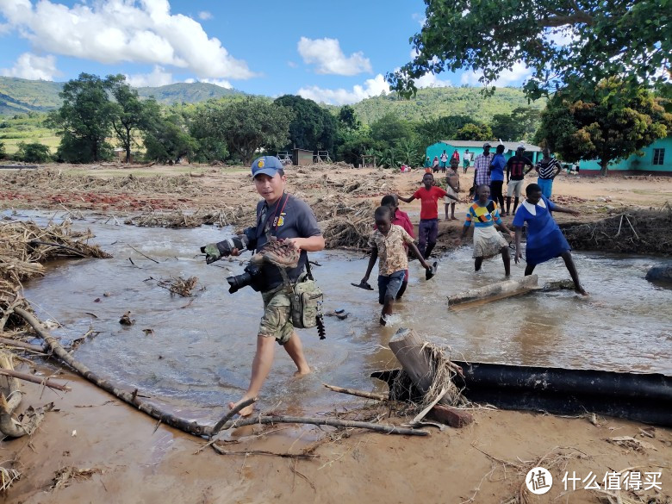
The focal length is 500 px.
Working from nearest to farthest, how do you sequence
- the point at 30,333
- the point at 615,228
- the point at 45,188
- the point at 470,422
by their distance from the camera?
1. the point at 470,422
2. the point at 30,333
3. the point at 615,228
4. the point at 45,188

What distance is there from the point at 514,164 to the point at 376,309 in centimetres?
736

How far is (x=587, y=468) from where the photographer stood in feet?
9.05

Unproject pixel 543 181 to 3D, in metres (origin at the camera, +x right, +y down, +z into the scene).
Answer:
(4.71, -1.61, 11.30)

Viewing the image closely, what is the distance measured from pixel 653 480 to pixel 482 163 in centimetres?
1042

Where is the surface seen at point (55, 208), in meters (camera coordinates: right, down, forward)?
(-9.74, -1.53, 17.25)

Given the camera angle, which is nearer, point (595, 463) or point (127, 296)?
point (595, 463)

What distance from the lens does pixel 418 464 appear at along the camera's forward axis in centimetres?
288

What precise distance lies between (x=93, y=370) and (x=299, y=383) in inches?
78.1

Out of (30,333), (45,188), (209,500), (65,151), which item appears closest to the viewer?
(209,500)

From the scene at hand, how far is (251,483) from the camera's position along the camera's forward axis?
2.82 metres

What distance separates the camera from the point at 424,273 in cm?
881

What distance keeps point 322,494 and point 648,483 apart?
1718 millimetres

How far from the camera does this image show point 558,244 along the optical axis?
6.91 m

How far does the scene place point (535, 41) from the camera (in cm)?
969

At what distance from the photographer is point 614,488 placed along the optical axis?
2576 mm

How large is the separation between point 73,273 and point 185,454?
21.3 ft

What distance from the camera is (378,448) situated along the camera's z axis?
302 centimetres

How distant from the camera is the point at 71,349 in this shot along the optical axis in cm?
504

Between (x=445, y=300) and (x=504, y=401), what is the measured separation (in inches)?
140

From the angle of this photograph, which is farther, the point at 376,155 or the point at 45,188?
the point at 376,155

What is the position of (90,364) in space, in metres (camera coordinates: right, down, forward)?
(-2.37, 1.08, 4.79)
